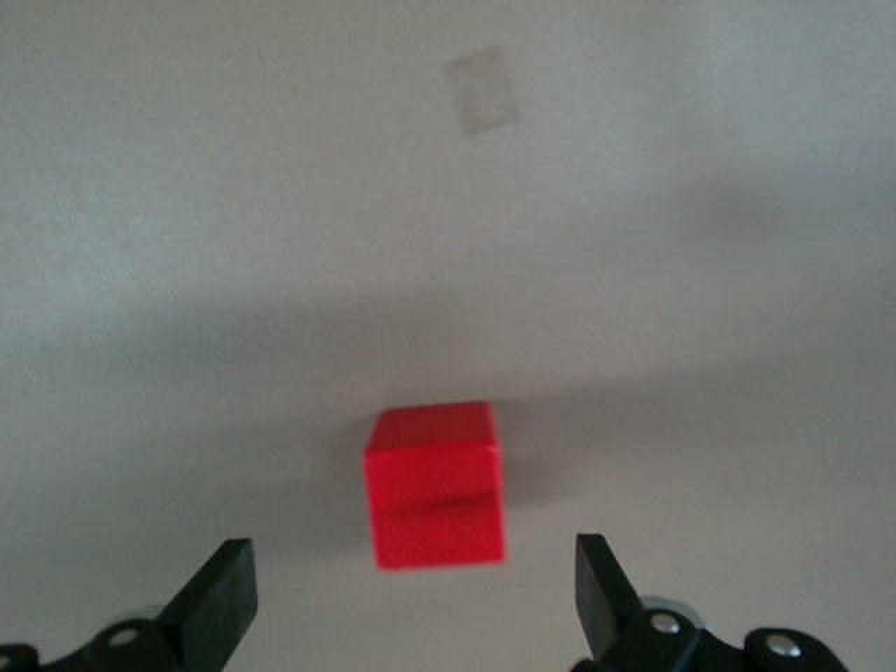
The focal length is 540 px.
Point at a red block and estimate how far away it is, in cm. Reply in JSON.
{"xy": [430, 455], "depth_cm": 19.9}
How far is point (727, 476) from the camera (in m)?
0.24
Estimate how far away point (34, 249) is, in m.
0.22
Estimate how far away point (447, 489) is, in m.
0.20
